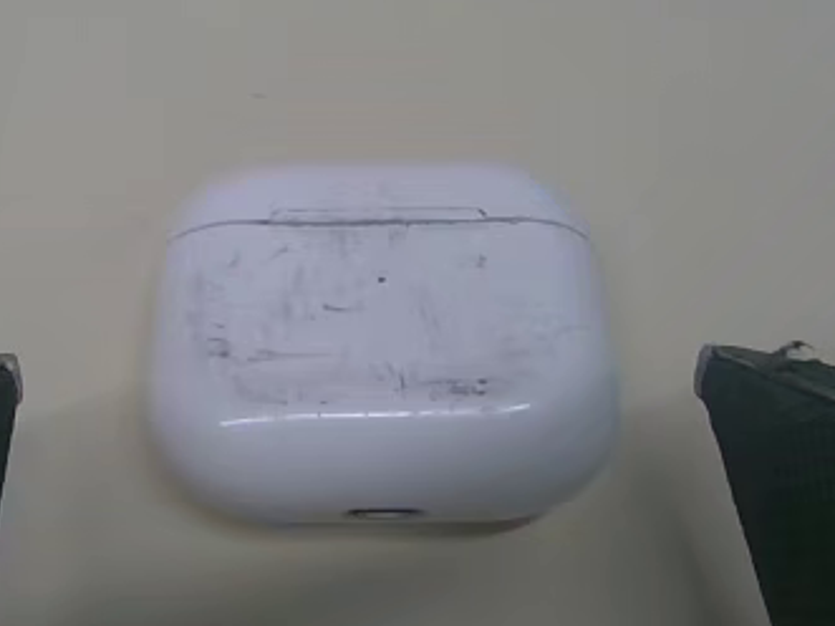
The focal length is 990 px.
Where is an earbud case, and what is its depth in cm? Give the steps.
Position in the image: (379, 339)
Endpoints: (150, 345), (614, 345)
Apparent size = 614 - 150 = 464 px
Physical size ~ 4.8 cm
Distance from the camera = focal length * physical size / apparent size = 990 * 4.8 / 464 = 10.2 cm
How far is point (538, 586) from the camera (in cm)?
10.5
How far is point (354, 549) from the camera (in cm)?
11.0
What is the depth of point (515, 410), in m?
0.10
